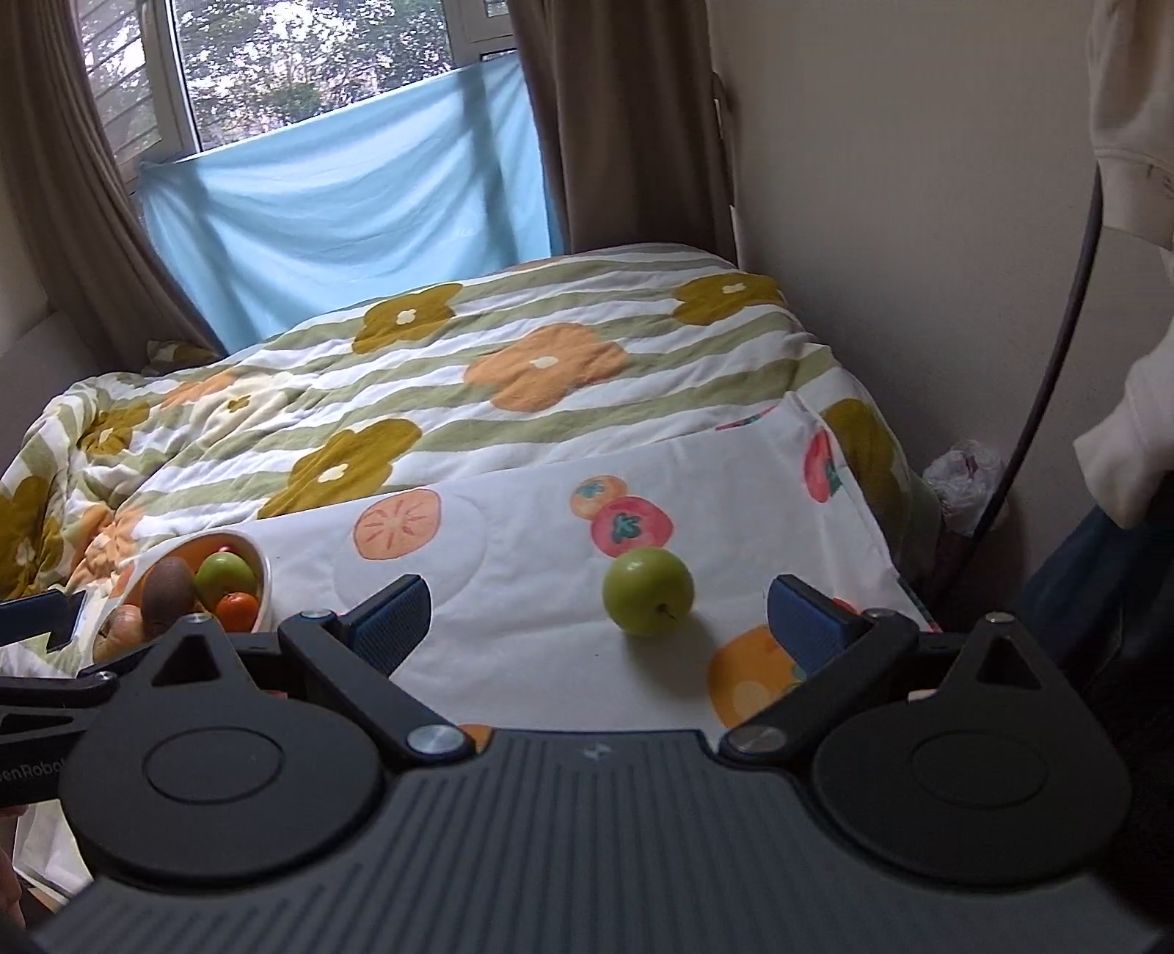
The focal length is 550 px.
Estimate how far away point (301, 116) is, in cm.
122.0
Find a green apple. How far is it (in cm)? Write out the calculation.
Pixel: (646, 584)
Edge pixels: (602, 591), (693, 591)
Apparent span = 693 − 602 = 91 px
Actual span ≈ 5.3 cm
Distance from the camera = focal length × actual span ÷ apparent span = 550 × 5.3 ÷ 91 = 32.0 cm
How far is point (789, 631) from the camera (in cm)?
11.5
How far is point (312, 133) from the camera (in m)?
1.244
